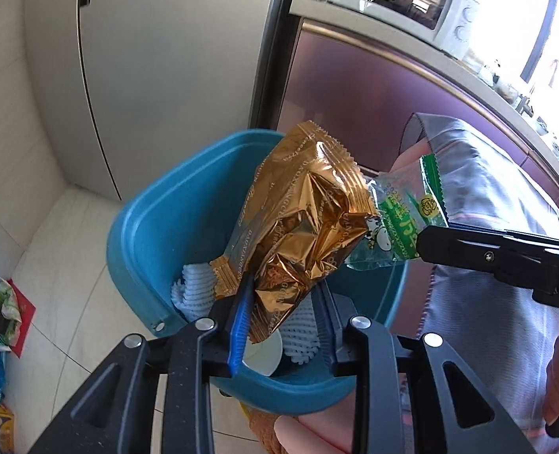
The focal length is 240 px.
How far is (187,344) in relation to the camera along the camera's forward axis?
0.223 ft

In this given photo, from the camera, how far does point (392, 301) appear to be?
14.8cm

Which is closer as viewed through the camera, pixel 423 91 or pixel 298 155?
pixel 298 155

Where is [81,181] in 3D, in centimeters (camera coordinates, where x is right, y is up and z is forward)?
(-89.1, 19.1, 81.2)

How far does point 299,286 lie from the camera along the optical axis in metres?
0.109

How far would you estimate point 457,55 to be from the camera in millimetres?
434

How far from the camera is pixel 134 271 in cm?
12.2

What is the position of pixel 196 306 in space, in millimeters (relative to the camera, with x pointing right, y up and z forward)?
(-82, -80, 222)

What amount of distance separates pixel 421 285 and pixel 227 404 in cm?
69.7

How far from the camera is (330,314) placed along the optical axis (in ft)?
0.291

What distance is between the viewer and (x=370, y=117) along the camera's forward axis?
50.0 centimetres

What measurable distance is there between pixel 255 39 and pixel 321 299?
0.438 m

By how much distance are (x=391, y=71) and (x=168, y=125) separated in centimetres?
53.7

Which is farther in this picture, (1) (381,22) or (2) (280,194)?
(1) (381,22)

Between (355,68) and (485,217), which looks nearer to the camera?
(485,217)

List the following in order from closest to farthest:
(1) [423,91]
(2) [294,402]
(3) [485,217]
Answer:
(2) [294,402] → (3) [485,217] → (1) [423,91]

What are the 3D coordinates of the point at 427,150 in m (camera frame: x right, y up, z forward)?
(0.221, 0.112, 0.301)

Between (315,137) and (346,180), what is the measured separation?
32 mm

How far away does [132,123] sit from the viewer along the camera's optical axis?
0.532 metres

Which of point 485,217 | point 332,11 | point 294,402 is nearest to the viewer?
point 294,402

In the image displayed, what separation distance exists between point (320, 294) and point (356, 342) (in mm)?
31

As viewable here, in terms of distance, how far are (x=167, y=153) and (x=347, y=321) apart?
2.155 ft

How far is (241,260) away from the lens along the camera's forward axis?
12.6 centimetres
